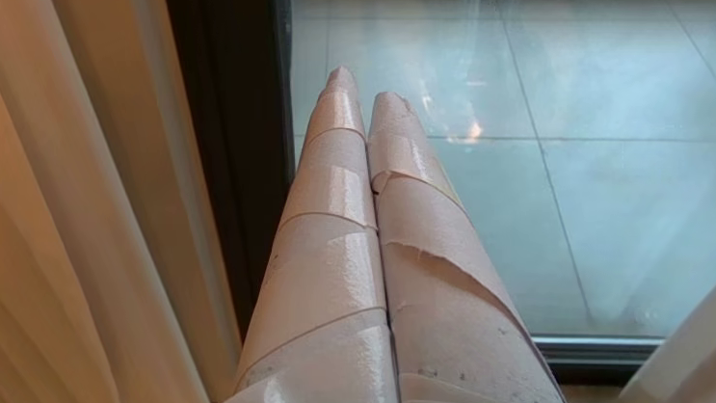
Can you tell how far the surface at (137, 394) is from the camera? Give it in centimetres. 77.1 cm
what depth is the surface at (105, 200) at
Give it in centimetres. 53.2 cm
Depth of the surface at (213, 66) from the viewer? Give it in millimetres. 646 mm
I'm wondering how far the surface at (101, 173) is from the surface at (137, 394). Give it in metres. 0.375 m
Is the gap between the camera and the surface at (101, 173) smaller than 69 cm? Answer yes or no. Yes
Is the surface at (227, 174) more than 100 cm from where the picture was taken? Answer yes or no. No
